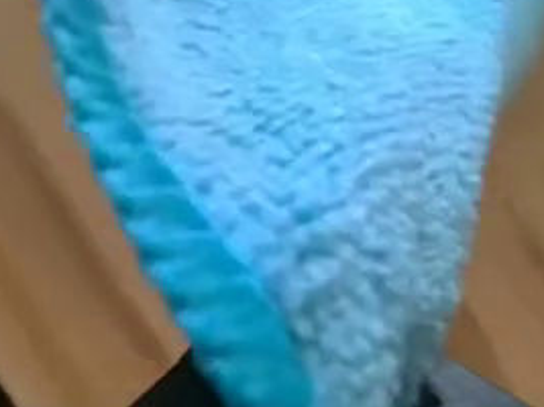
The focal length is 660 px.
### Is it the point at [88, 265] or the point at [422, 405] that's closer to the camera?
The point at [422, 405].

